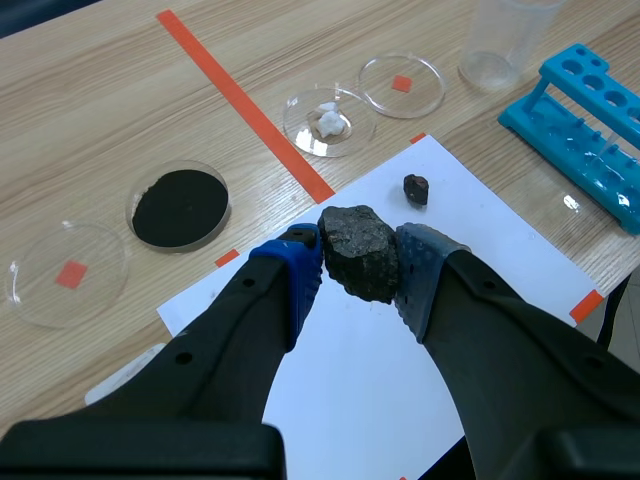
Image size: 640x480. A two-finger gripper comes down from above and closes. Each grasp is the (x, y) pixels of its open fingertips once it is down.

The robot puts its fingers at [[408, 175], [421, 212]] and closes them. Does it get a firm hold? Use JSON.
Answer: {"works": true}

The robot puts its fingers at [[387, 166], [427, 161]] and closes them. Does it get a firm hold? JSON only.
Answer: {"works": false, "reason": "misses"}

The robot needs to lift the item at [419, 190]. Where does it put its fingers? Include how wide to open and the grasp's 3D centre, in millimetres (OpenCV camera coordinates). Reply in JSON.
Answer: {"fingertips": [[393, 197], [435, 190]], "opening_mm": 38, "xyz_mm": [80, -47, 345]}

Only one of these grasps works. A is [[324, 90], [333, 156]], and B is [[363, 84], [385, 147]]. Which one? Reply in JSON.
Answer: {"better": "A", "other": "misses"}

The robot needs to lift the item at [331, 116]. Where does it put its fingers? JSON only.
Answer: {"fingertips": [[325, 95], [334, 150]]}

